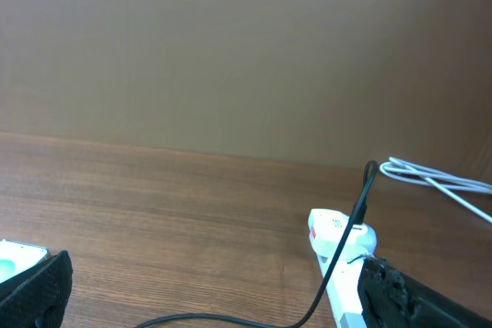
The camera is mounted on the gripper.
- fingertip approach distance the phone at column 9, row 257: 0.177 m
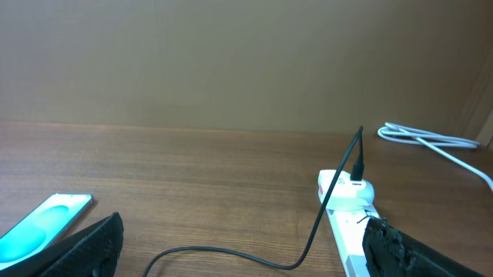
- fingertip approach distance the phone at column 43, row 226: 0.173 m
